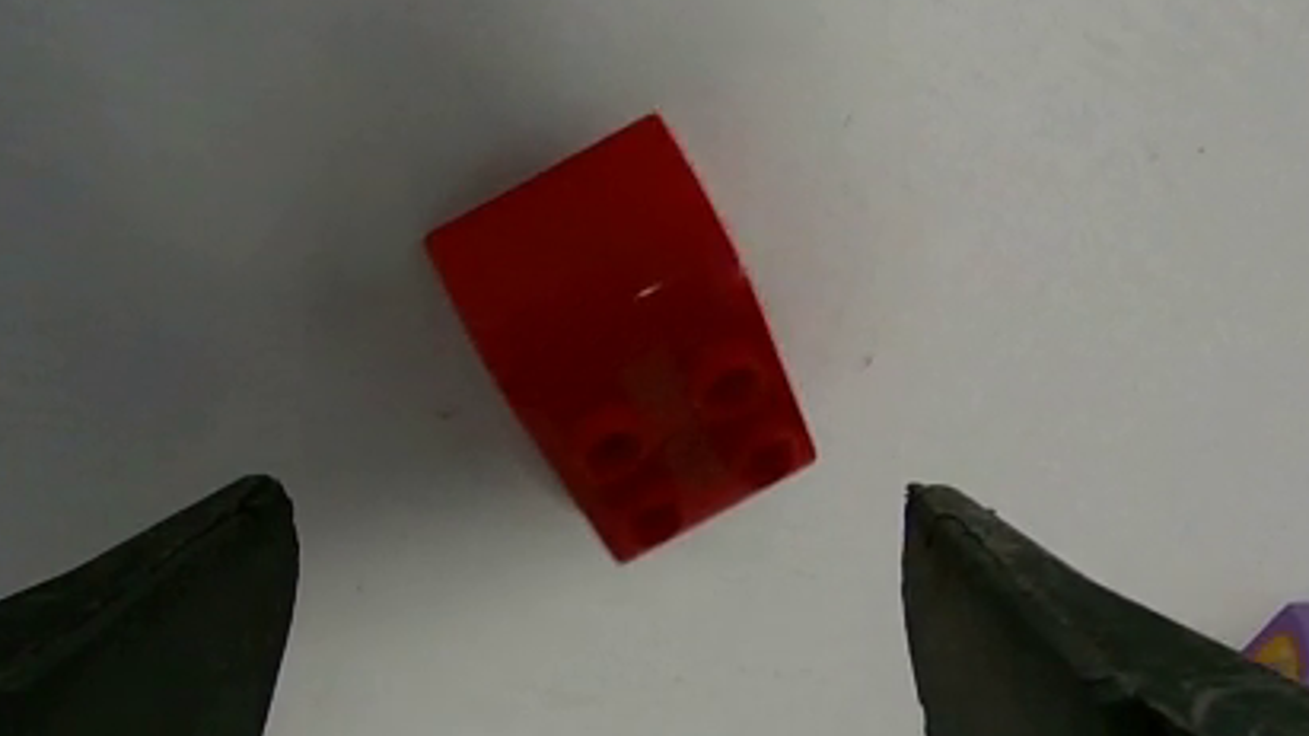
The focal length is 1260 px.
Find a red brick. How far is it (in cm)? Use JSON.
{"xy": [625, 336], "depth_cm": 14.4}
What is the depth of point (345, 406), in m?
0.160
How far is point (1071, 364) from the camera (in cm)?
21.0
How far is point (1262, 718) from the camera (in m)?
0.078
